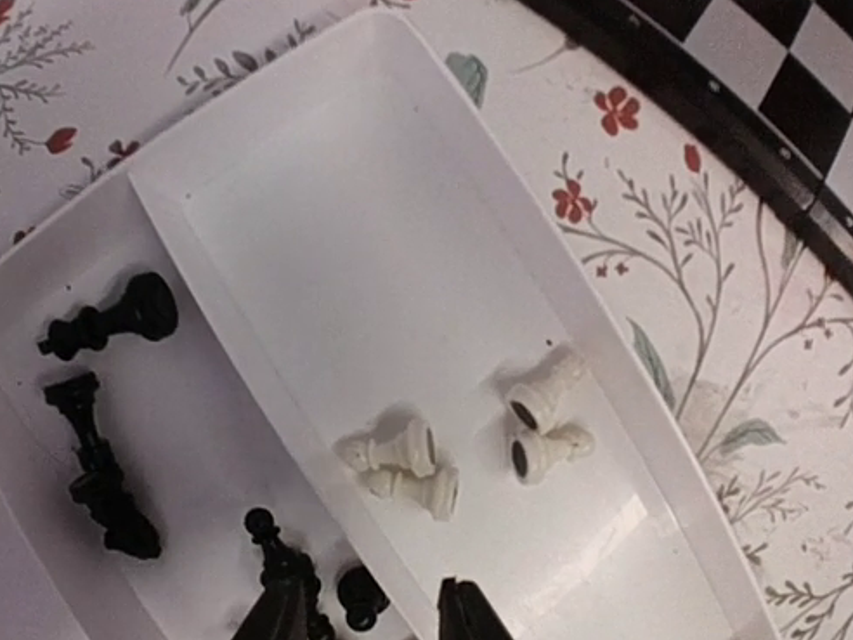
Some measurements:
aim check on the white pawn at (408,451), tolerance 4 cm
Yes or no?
Yes
